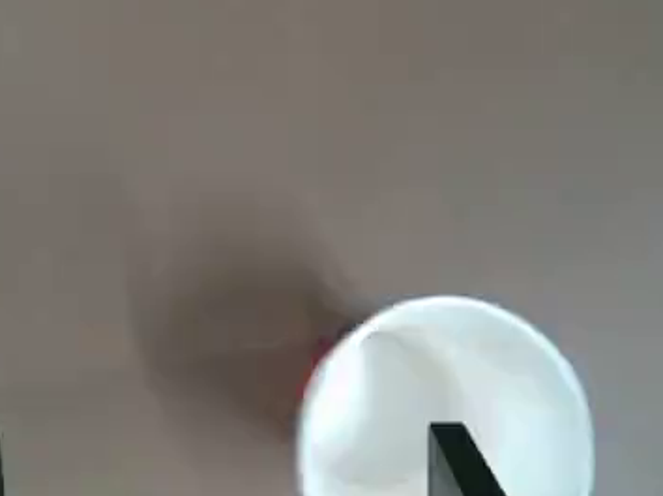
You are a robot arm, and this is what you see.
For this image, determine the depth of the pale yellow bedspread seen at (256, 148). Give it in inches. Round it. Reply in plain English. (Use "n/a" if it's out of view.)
n/a
Give a pixel on the red cup, and its distance along the optical axis in inches. (Use "n/a" if it's out of view.)
(381, 408), 10 inches
